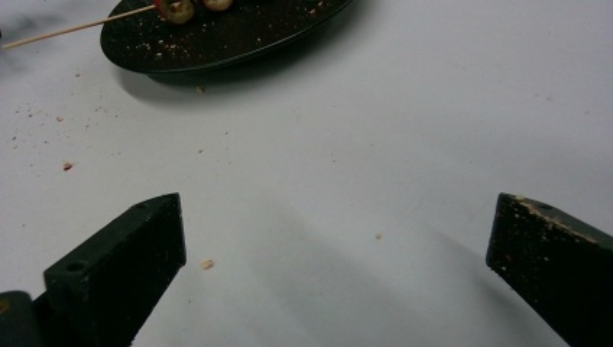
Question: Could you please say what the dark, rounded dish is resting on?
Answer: The dark dish is resting on a white surface.

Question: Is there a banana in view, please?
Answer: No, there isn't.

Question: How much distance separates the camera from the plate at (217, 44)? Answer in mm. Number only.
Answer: 211

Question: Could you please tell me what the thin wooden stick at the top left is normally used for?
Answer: It is normally used for holding pieces of food together.

